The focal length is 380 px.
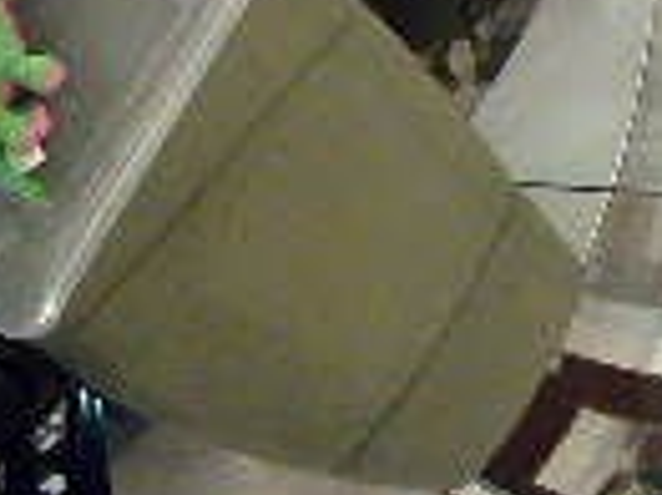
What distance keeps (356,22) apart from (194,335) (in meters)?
0.55

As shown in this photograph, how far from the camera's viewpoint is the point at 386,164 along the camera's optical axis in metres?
0.65

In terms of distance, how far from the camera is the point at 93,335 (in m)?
0.52

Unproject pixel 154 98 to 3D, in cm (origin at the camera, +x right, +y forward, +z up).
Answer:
(-19.1, 36.6, 14.0)

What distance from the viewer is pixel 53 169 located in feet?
1.35

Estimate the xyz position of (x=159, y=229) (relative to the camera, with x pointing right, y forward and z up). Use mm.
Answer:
(-226, 511, 8)

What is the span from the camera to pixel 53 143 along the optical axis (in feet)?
1.32

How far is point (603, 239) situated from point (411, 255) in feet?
6.84

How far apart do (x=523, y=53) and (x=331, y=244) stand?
3.97 m

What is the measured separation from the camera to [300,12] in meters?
0.50

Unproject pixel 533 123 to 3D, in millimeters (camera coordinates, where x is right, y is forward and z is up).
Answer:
(1755, 2982, 907)

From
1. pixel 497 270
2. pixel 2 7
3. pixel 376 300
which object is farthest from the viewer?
pixel 497 270

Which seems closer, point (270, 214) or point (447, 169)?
point (270, 214)

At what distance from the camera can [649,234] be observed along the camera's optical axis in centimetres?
199.0

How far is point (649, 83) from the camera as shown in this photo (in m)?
2.35

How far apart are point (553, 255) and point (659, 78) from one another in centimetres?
269.6

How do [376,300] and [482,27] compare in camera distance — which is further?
[482,27]

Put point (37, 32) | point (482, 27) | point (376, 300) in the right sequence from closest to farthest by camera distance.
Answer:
point (37, 32) → point (376, 300) → point (482, 27)

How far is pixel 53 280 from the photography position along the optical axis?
30.4 centimetres

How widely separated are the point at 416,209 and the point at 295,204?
0.24 m

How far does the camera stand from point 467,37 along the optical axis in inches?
176.84

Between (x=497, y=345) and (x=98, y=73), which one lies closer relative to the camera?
(x=98, y=73)

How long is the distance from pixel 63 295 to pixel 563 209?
9.071 feet
